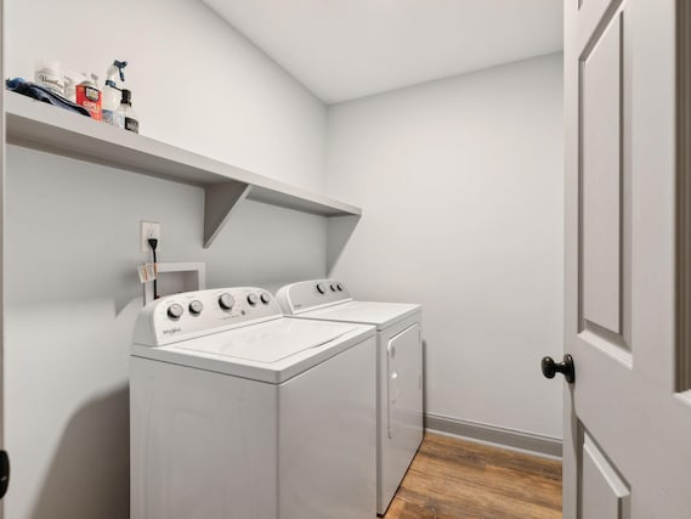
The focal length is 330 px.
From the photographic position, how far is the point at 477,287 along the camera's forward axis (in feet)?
7.10

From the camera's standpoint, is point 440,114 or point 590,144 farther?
point 440,114

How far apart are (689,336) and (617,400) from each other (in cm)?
22

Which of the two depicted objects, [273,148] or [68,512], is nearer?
[68,512]

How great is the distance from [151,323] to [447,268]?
1.77 metres

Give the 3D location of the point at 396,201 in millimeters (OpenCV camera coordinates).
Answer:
(375, -426, 2413)

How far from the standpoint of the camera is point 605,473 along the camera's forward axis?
0.60 metres

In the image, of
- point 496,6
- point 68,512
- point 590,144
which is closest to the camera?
point 590,144

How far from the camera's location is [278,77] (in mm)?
2142

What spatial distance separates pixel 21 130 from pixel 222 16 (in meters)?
1.23

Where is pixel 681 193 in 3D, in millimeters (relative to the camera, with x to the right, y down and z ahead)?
(417, -81, 405)

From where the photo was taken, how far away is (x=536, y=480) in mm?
1763

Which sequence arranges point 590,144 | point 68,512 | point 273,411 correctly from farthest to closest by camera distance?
point 68,512 → point 273,411 → point 590,144

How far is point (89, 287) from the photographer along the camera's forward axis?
115 centimetres

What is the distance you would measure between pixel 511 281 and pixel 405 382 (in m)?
0.95

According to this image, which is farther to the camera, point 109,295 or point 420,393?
point 420,393

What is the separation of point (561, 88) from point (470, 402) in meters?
2.02

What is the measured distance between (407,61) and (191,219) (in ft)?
5.37

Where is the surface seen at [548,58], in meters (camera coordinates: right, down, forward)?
(1.23, -1.21, 1.99)

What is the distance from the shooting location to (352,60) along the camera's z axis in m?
2.09

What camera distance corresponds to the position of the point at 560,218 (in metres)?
1.93

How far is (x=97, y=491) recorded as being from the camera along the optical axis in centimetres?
117

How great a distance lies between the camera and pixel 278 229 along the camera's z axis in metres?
2.11
